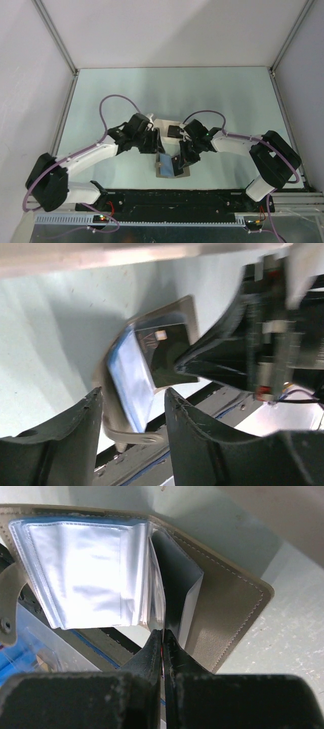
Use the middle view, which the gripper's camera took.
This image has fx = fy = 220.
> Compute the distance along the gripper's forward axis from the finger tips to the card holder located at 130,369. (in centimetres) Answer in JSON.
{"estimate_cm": 6.0}
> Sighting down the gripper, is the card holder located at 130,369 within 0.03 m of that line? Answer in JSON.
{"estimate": false}
